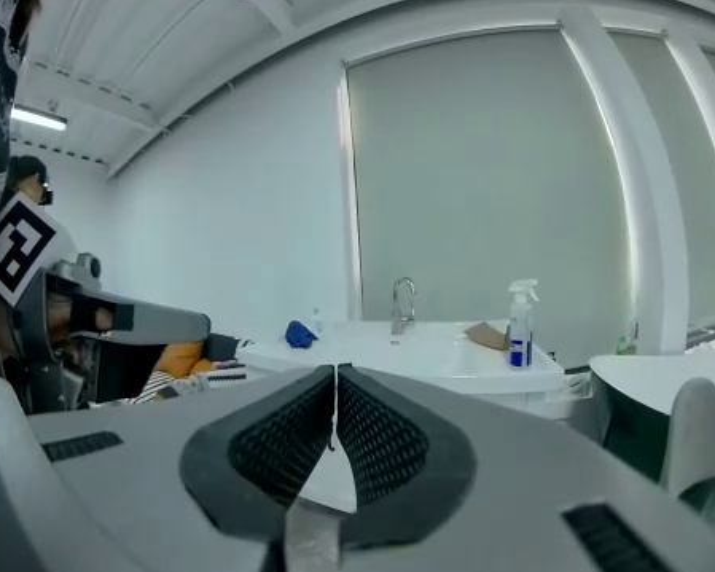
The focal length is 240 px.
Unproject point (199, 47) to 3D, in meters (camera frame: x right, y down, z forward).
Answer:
(-1.273, -1.911, 1.102)

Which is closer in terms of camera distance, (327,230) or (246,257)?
(327,230)

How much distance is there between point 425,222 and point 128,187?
3789 mm

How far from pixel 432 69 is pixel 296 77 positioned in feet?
3.121

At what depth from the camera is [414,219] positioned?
4.099 feet

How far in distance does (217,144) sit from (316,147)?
1.030 meters

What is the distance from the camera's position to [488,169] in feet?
3.604

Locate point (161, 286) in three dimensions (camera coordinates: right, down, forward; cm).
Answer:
(-186.2, 5.7, 186.5)

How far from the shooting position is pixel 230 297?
1.522 m

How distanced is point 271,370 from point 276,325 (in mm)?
642

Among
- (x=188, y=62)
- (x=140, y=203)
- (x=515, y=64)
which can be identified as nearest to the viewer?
(x=515, y=64)

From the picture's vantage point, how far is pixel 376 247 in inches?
52.43

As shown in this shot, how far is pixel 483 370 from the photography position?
0.645 metres

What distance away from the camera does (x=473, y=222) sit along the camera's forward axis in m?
1.151

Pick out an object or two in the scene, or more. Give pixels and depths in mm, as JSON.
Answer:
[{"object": "sink cabinet", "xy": [418, 357], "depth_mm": 822}]

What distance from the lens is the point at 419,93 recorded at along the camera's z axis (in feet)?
3.837

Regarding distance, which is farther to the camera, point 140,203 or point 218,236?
point 140,203

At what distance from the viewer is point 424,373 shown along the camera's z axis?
2.105ft
